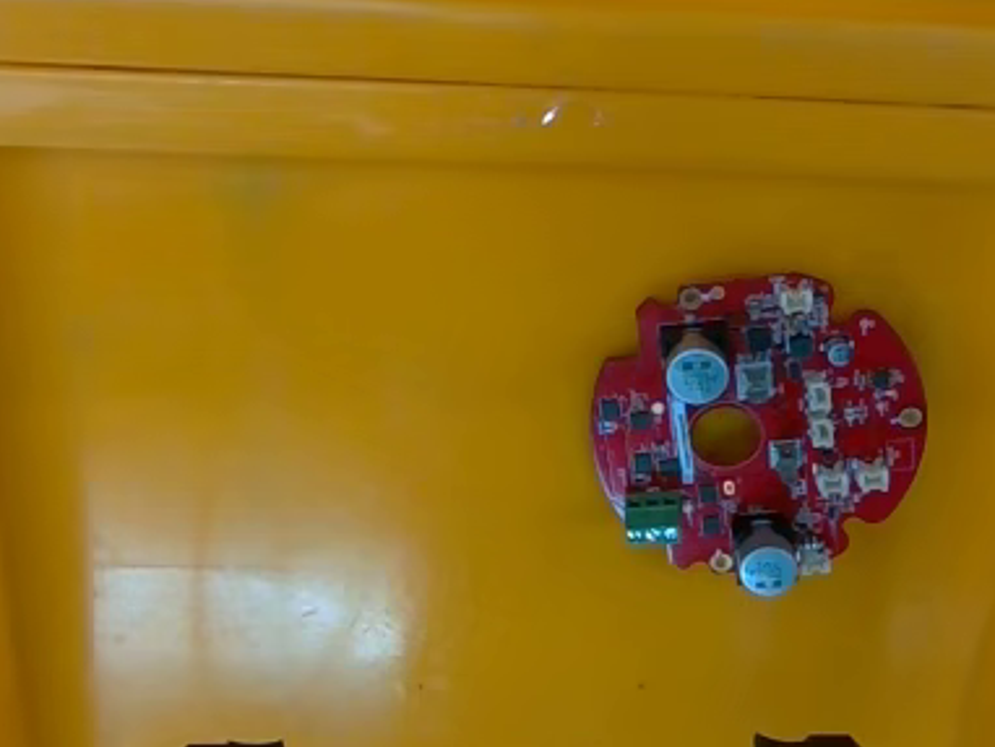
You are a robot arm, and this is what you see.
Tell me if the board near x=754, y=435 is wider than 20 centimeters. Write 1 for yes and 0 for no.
0
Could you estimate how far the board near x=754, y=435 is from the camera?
28.7 centimeters
